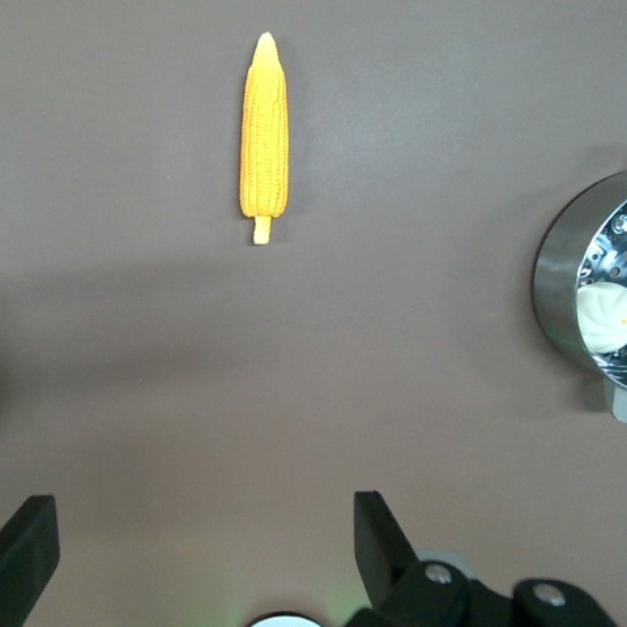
- the corn long side: 21 cm
- depth reading for the corn: 50 cm
- true width of the corn: 5 cm
